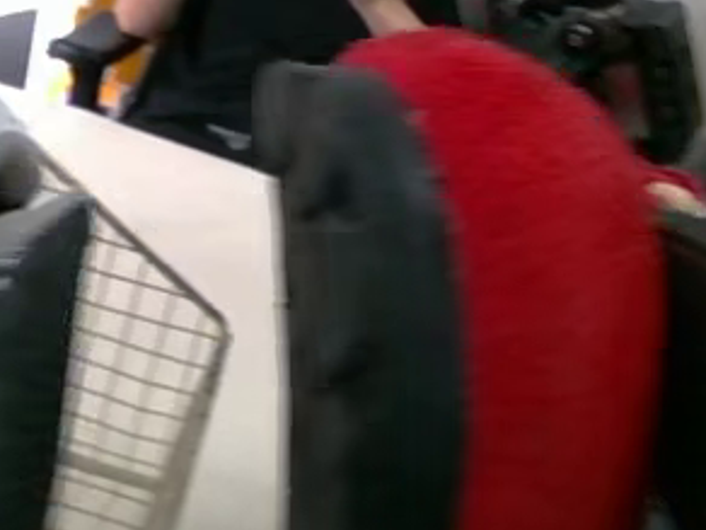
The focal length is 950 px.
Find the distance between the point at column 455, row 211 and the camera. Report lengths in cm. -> roughly 7.6 cm
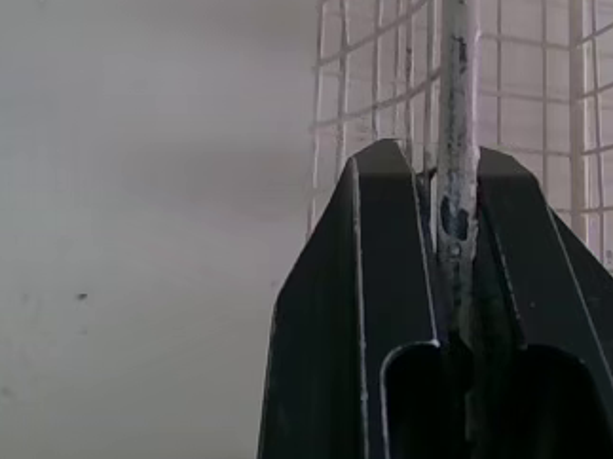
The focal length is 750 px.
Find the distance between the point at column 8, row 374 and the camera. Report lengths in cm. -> roughly 16.2 cm
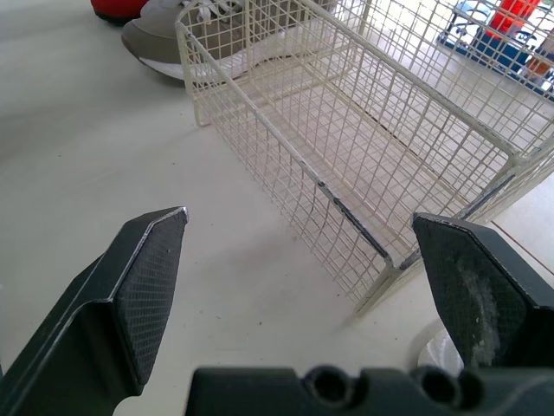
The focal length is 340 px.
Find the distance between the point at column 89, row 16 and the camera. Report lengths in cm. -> roughly 49.4 cm
